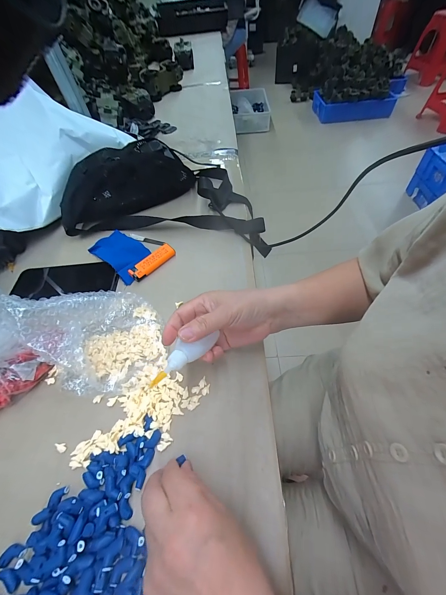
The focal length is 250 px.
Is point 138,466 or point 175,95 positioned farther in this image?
point 175,95

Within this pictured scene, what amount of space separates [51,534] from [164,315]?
233 mm

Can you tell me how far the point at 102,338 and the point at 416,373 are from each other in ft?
1.117

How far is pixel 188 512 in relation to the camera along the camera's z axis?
17.3cm

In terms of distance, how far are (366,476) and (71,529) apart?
0.258 metres

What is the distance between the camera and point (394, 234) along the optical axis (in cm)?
29.6

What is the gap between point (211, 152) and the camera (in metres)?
0.650

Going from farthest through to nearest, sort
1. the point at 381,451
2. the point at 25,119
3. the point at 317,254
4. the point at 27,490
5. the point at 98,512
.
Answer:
the point at 317,254 → the point at 25,119 → the point at 27,490 → the point at 98,512 → the point at 381,451

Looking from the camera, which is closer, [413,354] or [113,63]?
[413,354]

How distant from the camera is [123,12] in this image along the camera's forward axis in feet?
3.379

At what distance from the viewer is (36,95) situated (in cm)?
46.9

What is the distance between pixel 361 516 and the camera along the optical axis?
0.233 meters

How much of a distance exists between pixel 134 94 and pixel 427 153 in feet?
5.366

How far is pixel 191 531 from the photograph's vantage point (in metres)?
0.165

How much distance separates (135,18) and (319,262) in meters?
1.510

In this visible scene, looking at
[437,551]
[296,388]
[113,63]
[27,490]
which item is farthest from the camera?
[113,63]

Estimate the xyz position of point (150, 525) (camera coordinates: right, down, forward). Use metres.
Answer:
(-0.053, 0.166, 0.181)

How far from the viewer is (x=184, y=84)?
100.8 centimetres

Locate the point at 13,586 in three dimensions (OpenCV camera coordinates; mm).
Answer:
(-175, 242, 208)

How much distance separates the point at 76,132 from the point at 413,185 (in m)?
1.936

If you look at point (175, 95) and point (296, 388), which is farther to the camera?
point (175, 95)

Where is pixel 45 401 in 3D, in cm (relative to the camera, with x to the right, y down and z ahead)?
(-21.3, 12.4, 29.7)

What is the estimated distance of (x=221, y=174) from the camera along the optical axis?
53.5 centimetres
